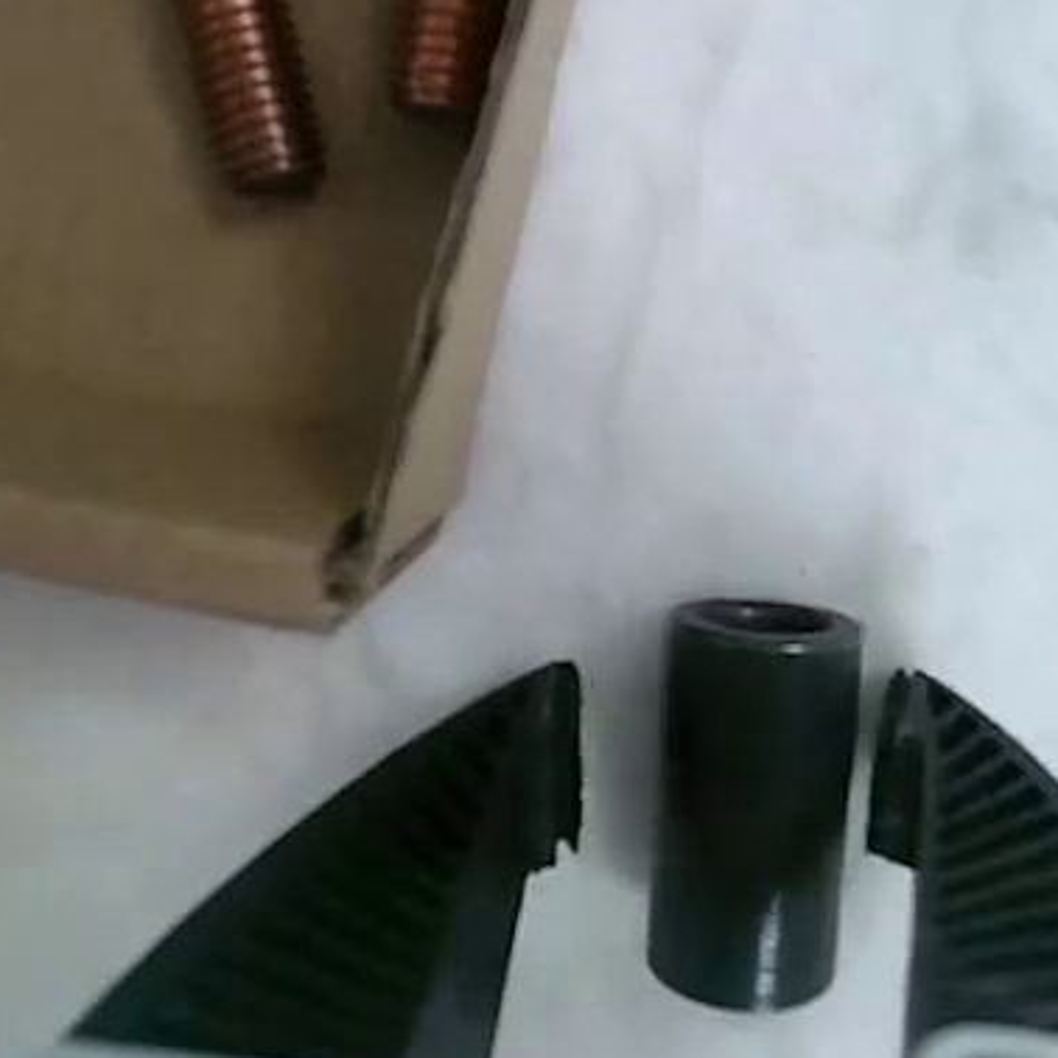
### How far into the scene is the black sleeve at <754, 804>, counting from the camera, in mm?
Approximately 114mm.

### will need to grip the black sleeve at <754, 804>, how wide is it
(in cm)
Approximately 1.7cm.

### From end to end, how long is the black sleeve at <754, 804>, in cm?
Approximately 3.8cm.

